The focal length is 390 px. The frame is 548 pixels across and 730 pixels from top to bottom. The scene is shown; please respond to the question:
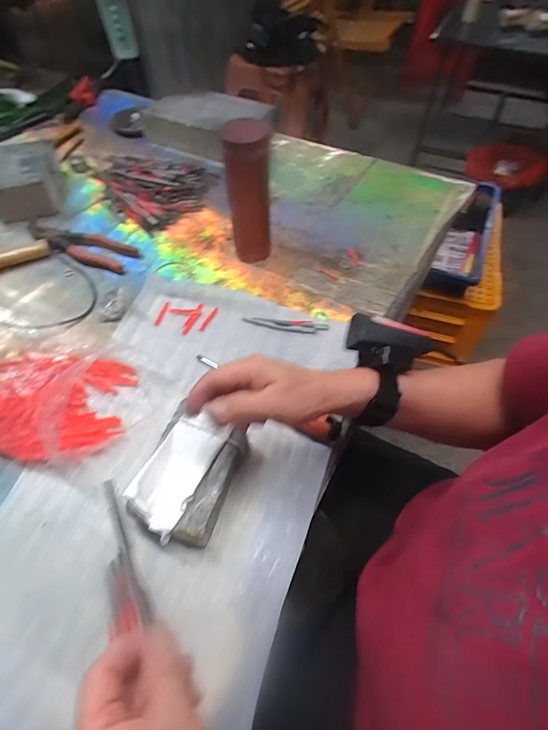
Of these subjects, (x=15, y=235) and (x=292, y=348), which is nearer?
(x=292, y=348)

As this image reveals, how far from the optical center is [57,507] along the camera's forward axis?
1.316ft

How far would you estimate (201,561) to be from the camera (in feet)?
1.204

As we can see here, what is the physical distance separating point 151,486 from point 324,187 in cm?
60.9

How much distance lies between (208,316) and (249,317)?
5.7cm

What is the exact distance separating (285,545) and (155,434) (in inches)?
7.44

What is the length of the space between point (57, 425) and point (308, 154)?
683mm

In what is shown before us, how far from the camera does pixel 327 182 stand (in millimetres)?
733

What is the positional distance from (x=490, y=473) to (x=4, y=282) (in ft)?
2.239

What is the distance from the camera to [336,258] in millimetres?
611

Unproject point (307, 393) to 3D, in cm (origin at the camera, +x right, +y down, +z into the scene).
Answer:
(2.6, 2.2, 30.5)

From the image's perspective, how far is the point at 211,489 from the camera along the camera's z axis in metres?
0.374

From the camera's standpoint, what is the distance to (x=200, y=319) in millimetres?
537

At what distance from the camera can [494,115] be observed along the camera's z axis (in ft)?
6.599

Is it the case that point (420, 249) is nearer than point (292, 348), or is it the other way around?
point (292, 348)

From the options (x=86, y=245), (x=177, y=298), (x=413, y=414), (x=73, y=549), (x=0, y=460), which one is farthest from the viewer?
(x=86, y=245)

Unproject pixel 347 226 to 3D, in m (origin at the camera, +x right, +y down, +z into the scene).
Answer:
(0.123, -0.233, 0.656)

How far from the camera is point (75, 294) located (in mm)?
583

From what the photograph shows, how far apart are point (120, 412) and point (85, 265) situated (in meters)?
0.283

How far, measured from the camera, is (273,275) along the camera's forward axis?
23.40 inches

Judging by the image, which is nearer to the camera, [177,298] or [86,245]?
[177,298]

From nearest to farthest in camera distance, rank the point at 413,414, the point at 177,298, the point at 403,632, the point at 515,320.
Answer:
the point at 403,632 → the point at 413,414 → the point at 177,298 → the point at 515,320

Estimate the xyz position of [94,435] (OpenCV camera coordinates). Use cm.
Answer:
(-20.0, 7.8, 43.6)
